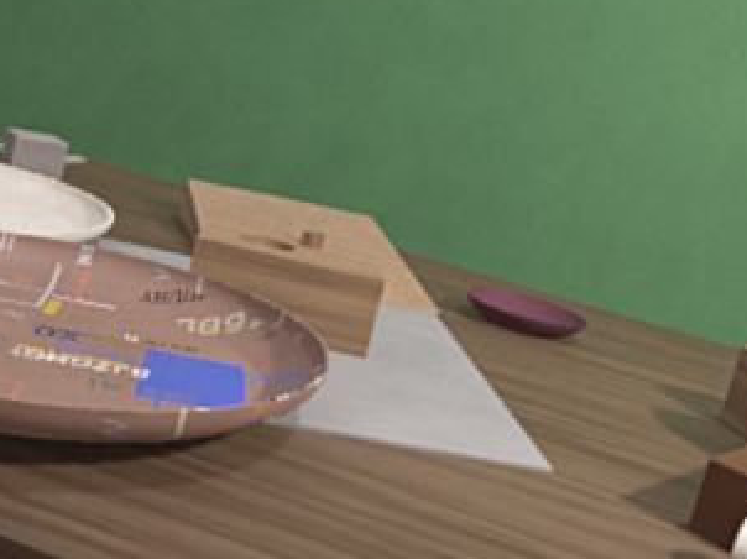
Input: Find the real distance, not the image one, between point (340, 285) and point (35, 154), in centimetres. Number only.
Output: 33.3
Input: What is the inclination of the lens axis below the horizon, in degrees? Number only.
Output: 11
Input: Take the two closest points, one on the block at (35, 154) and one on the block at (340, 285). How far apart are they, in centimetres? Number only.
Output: 24.3
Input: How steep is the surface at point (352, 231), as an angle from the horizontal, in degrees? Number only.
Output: 9
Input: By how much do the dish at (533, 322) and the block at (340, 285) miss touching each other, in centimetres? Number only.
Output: 11.6
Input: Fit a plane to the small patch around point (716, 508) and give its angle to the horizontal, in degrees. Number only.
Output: 90
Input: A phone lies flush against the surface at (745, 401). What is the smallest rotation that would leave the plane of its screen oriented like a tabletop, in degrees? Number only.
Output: 90
